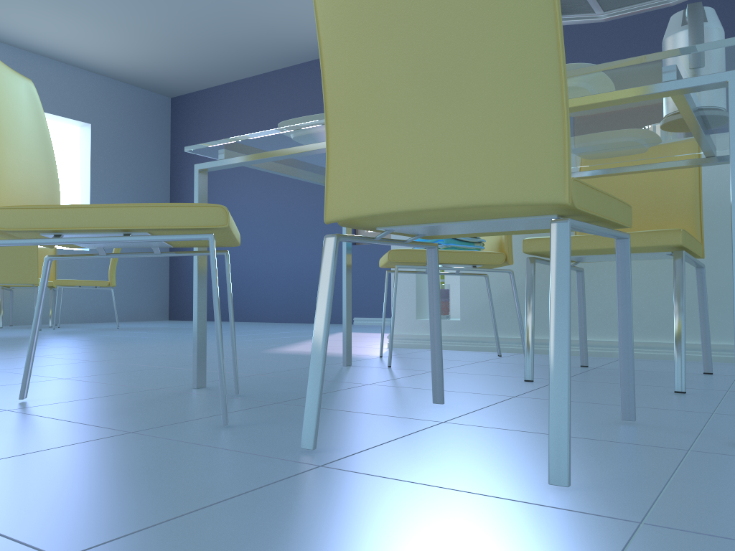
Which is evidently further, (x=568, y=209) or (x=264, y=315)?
(x=264, y=315)

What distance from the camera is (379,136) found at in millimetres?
891

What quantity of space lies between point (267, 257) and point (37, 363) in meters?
4.12

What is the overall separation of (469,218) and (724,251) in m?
1.68

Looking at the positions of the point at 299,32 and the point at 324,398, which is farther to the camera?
the point at 299,32

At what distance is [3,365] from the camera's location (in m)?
2.13

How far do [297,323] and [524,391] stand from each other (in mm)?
4520

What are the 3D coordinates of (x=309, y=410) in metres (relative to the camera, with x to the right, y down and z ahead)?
(-0.08, 0.19, 0.91)

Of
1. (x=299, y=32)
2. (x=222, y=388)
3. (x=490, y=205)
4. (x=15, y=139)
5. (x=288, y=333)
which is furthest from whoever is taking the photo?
(x=299, y=32)

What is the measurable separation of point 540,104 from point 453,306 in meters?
2.38

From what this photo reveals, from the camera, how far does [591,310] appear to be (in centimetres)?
242

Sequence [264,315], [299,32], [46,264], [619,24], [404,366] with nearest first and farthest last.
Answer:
1. [46,264]
2. [404,366]
3. [619,24]
4. [299,32]
5. [264,315]

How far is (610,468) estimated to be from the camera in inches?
32.0

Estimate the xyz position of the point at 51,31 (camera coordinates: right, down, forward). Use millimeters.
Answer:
(-2683, -2068, 5401)

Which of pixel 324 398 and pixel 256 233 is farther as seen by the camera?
pixel 256 233

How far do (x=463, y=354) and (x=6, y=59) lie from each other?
5.26m

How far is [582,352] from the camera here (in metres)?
2.02

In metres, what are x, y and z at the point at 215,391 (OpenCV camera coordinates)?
(-0.36, 0.27, 1.51)

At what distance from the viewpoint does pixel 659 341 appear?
7.51 ft

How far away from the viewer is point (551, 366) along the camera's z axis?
0.75 m

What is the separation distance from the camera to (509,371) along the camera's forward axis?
192 centimetres

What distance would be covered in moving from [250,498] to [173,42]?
568 centimetres

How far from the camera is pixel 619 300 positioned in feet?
3.61
